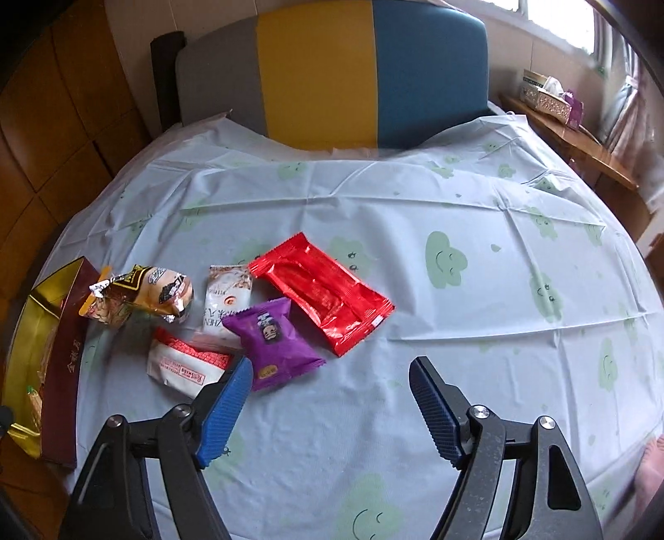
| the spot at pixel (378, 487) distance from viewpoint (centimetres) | 13.2 |
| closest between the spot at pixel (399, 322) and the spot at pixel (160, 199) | spot at pixel (399, 322) |
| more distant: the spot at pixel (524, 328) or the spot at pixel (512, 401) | spot at pixel (524, 328) |
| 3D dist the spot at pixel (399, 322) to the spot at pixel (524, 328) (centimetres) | 12.5 |
